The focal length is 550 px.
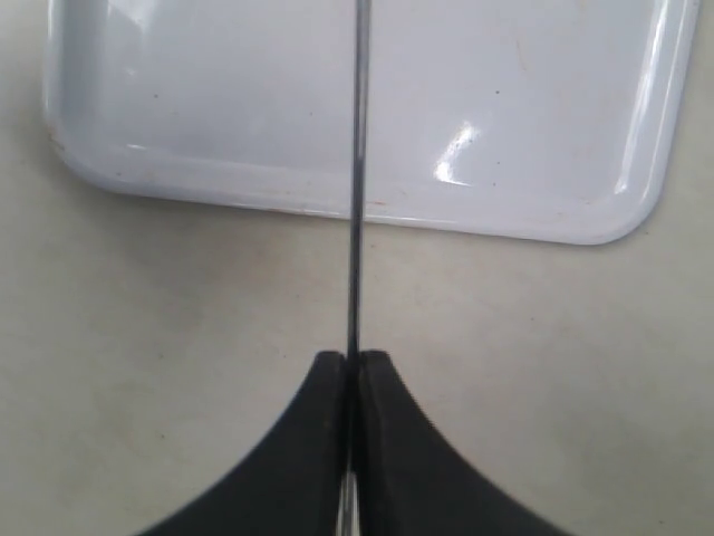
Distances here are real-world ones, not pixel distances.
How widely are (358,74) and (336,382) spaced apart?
166 mm

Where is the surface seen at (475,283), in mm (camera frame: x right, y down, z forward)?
(57, 18, 258)

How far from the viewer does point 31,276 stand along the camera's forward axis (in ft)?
0.779

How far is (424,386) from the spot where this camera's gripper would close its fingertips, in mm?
152

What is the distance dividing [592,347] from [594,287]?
0.030 m

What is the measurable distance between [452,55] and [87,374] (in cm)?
21.2

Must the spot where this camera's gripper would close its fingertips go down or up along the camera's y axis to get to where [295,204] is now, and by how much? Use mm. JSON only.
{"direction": "up", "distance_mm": 49}

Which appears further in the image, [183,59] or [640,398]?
[640,398]

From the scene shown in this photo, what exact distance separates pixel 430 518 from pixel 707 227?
26.1cm

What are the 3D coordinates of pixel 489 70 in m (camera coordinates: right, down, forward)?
(0.058, -0.075, 0.239)

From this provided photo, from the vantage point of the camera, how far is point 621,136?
0.818 ft

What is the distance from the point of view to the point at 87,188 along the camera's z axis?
9.21 inches

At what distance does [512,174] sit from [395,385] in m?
0.171

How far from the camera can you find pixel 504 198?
249 mm

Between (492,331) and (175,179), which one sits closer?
(175,179)

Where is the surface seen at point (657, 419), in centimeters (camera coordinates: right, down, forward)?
(15.3, 8.8, 28.1)

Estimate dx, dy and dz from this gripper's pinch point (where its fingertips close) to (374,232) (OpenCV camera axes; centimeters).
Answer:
(0.9, -3.8, 12.9)

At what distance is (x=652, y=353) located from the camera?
0.897 feet

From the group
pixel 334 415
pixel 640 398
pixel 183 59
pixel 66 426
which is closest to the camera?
pixel 334 415

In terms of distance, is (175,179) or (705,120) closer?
(175,179)

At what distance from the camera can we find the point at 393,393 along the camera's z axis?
97 millimetres

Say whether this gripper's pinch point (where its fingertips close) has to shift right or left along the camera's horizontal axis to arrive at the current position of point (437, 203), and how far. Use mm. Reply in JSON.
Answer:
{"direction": "right", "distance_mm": 37}

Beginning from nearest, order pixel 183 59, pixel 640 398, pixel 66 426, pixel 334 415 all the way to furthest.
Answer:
pixel 334 415
pixel 183 59
pixel 66 426
pixel 640 398

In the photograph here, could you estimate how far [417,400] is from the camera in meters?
0.265

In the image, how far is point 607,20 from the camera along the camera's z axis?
23.9 centimetres

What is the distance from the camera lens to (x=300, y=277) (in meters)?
0.249

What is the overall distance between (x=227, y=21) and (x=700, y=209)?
9.07 inches
